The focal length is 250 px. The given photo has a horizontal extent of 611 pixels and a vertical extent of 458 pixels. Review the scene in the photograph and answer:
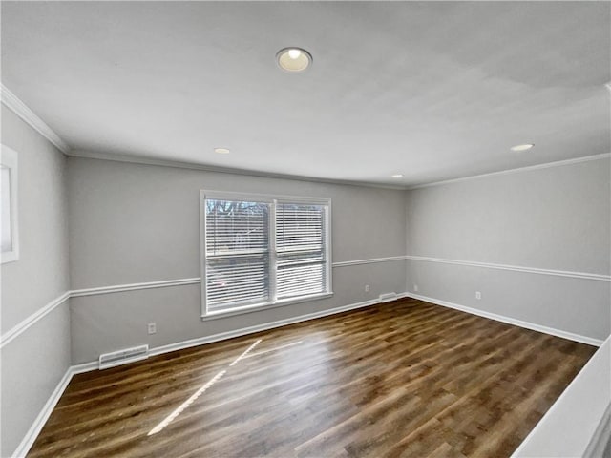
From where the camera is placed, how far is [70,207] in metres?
2.63

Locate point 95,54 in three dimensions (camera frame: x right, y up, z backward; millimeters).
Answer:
(-994, 827, -1195)

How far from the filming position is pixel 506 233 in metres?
3.96

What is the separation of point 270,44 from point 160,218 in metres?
2.62

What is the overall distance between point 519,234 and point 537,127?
227cm

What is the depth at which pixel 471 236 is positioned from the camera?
14.4 feet

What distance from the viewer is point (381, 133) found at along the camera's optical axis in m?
2.25

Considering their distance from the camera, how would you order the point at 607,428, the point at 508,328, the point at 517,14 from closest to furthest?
1. the point at 607,428
2. the point at 517,14
3. the point at 508,328

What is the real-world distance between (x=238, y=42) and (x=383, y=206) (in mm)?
4467

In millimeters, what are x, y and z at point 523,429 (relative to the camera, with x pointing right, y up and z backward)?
(1606, -1479, -1854)

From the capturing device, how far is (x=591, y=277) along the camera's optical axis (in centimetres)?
320

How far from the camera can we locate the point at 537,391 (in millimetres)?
2289

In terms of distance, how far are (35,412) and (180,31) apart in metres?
2.78

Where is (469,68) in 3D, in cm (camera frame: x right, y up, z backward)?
(87, 86, -134)

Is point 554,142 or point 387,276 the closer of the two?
point 554,142

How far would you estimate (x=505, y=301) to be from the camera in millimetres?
3965

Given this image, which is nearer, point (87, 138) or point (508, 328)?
point (87, 138)

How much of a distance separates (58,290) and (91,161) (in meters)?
1.35

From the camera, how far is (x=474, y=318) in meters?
4.12

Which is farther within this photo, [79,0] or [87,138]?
[87,138]

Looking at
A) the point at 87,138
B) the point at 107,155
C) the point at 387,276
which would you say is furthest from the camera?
the point at 387,276

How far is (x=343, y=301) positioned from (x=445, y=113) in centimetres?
354

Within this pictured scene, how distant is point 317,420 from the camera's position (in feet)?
6.47
